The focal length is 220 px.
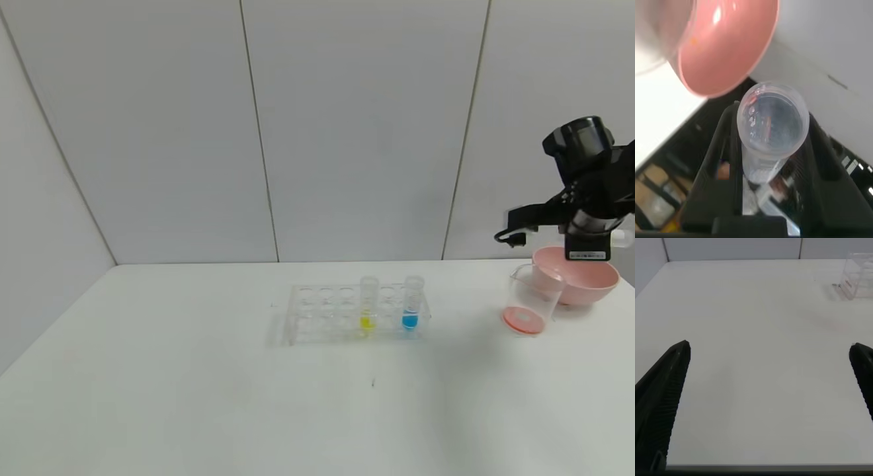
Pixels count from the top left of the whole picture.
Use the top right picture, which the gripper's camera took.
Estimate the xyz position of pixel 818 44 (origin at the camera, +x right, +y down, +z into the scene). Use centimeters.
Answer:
(11.0, -12.7, 36.5)

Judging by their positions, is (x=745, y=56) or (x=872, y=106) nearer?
(x=745, y=56)

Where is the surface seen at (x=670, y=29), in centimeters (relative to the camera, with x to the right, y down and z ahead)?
(-7.7, -8.2, 19.7)

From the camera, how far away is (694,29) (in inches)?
10.13

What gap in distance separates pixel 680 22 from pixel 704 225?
0.168 meters

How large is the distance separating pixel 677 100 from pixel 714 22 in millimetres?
136

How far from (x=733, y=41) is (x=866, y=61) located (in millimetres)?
196

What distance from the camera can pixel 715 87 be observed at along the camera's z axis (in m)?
0.280

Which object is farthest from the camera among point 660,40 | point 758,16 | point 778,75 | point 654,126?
point 778,75

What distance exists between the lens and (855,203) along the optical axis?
7.2 centimetres

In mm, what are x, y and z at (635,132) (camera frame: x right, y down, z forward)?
(-174, 19, 311)

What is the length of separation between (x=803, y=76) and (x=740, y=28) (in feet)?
0.795

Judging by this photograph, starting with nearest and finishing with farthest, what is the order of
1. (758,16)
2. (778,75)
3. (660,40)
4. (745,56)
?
(660,40), (758,16), (745,56), (778,75)

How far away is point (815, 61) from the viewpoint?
1.360 feet

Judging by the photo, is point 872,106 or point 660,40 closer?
point 660,40

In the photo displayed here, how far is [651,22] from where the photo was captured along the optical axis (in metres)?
0.227

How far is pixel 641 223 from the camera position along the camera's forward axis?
0.898 m

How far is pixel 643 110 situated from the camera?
29.9 centimetres

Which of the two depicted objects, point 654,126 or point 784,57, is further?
point 784,57

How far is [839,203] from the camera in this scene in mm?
72

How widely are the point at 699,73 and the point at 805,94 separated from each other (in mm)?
350

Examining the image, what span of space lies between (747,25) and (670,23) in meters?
0.121

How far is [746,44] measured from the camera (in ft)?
0.982
